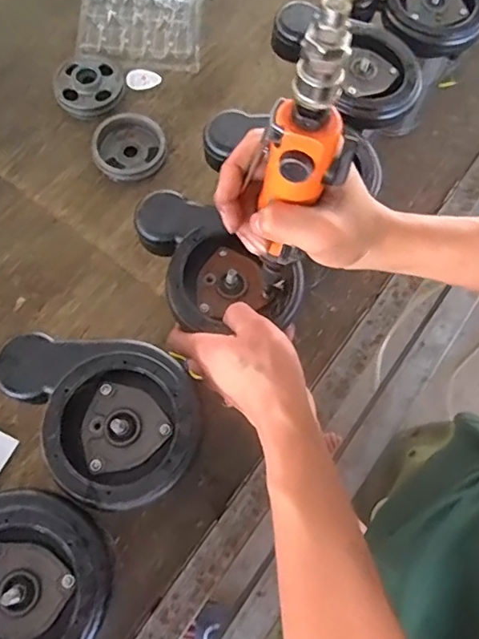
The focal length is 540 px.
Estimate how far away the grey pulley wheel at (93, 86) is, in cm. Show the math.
Opposite edges: (53, 86), (124, 86)
Physical span ≈ 9.6 cm
Span in pixels = 124 - 53 = 71 px
Depth = focal length × physical span / span in pixels = 540 × 9.6 / 71 = 73.0 cm
